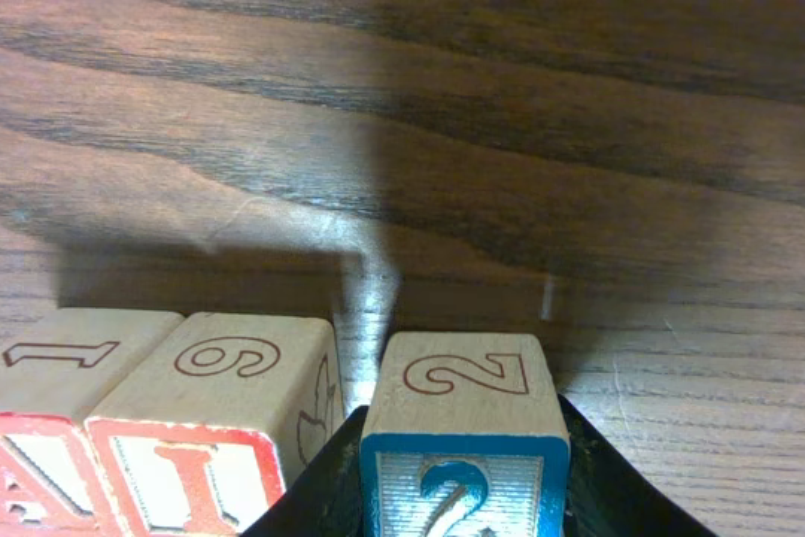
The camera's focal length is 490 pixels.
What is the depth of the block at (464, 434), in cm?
7.2
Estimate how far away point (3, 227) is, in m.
0.093
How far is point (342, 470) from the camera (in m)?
0.070
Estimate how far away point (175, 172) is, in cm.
8.6
